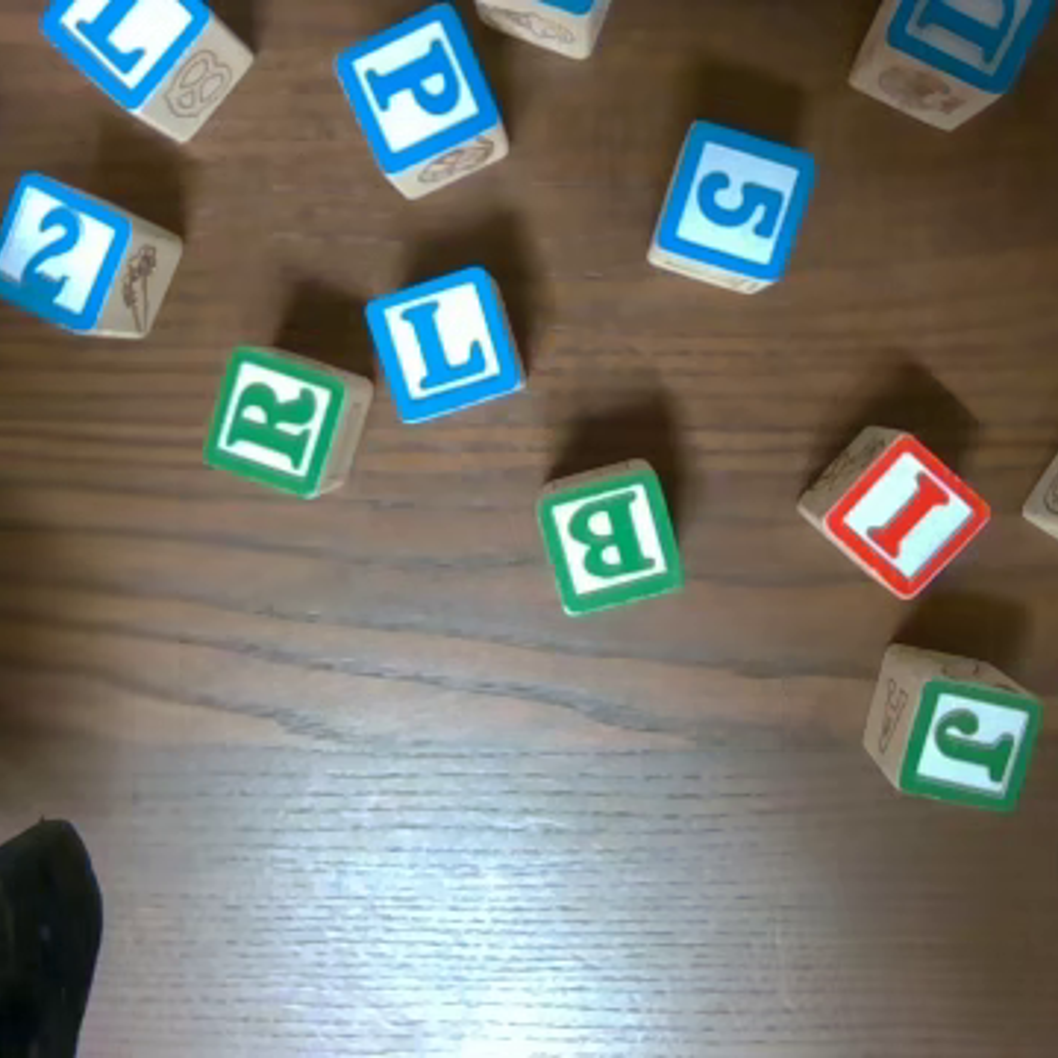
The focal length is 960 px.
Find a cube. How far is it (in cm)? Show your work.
Location: (421, 101)
Endpoints: (364, 129), (484, 75)
Size in the image = sqrt((484 - 364)^2 + (129 - 75)^2) = 132 px
Actual size ≈ 3.0 cm
Depth = focal length * actual size / size in the image = 960 * 3.0 / 132 = 21.8 cm
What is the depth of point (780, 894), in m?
0.274
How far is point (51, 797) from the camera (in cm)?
27.8
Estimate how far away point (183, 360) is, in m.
0.258
